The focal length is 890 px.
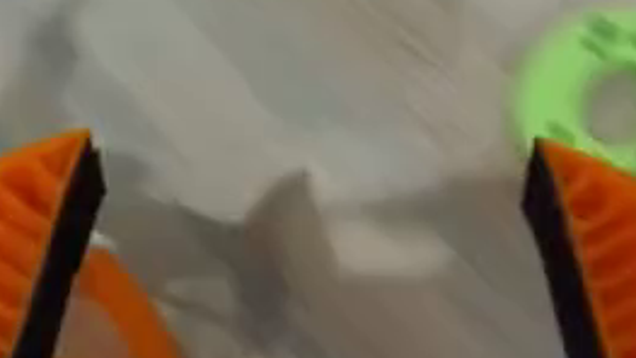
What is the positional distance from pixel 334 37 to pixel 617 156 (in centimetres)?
13.8

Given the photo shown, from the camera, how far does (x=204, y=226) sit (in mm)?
425

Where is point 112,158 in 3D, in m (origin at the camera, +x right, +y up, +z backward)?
(-0.101, 0.010, -0.431)

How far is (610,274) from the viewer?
5.76 inches

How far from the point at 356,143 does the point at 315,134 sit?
0.02 m

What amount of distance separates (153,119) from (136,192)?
3.6 centimetres

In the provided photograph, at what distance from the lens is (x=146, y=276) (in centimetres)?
42.9

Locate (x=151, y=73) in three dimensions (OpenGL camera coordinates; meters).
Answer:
(-0.082, 0.052, -0.430)

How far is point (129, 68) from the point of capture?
0.43m

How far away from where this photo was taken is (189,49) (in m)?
0.43

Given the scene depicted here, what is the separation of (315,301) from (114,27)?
0.17m

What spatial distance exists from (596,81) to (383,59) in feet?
0.32

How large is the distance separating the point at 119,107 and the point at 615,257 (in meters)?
0.32

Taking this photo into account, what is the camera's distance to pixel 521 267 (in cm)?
40.7

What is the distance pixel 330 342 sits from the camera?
41.7 cm

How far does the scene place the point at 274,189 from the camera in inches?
16.58

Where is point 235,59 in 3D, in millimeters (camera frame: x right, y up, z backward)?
(-40, 58, -425)

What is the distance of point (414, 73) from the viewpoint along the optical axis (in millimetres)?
414
